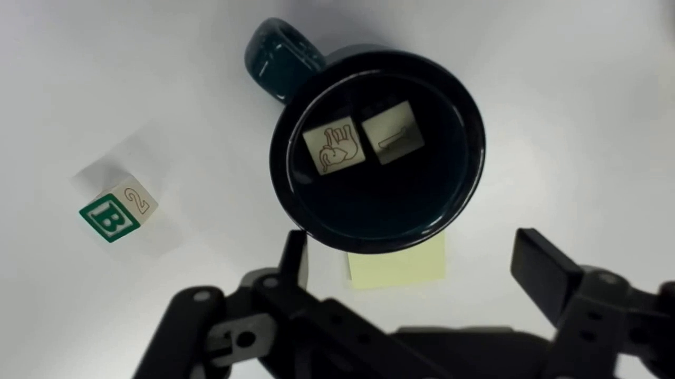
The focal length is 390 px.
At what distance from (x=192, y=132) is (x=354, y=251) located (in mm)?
147

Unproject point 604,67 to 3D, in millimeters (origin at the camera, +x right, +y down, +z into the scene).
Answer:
(179, -84, 261)

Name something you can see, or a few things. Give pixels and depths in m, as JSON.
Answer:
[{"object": "mug", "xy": [379, 210], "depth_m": 0.231}, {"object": "lettered cube", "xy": [118, 209], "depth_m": 0.263}, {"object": "animal-marked cube", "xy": [334, 146], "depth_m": 0.226}, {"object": "table", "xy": [553, 132], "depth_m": 0.282}]

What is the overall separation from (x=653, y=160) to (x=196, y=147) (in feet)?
1.120

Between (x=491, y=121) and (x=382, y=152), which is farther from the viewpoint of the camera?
(x=491, y=121)

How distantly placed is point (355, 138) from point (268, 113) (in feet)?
0.251

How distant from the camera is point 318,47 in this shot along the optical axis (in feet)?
0.821

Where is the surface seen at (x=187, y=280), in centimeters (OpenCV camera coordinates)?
(-13.0, 7.7, 33.4)

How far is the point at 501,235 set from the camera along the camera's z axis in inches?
12.69

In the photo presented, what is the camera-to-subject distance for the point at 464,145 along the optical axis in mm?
196

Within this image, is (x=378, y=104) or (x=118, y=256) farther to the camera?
(x=118, y=256)

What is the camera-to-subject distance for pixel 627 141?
0.286 meters

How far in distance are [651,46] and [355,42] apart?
195 millimetres

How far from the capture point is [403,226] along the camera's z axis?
0.713ft

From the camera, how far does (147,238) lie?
0.313 meters

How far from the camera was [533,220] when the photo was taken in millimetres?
317

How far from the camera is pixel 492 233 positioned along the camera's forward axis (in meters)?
0.322
